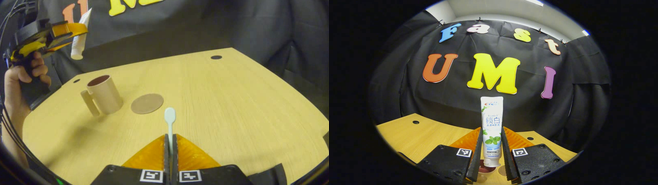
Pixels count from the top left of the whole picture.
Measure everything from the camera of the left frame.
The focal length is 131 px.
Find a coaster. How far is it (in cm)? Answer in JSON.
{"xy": [147, 103], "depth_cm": 30.7}
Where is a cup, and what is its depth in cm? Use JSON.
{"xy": [105, 93], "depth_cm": 27.0}
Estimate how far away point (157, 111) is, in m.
0.271
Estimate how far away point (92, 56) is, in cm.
72.8
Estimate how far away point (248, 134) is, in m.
0.161
